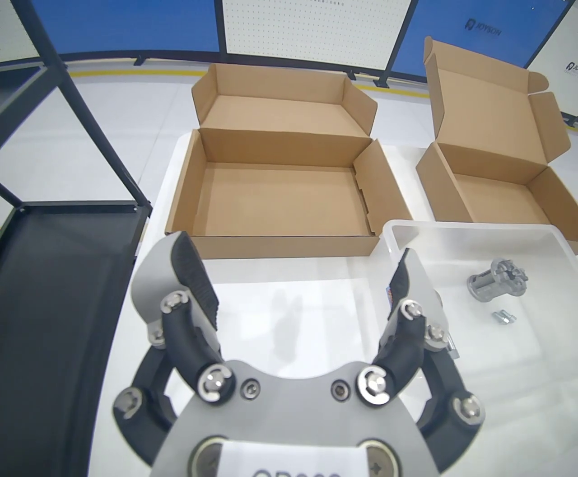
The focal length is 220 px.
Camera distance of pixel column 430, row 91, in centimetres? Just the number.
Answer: 42.2
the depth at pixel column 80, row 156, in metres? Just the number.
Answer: 1.169
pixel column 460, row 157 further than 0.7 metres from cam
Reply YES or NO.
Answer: NO
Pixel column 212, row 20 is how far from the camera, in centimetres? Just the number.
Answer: 148.0
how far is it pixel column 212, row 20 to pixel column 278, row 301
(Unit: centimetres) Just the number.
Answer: 214.6
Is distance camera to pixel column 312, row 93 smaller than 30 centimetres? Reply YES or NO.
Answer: NO
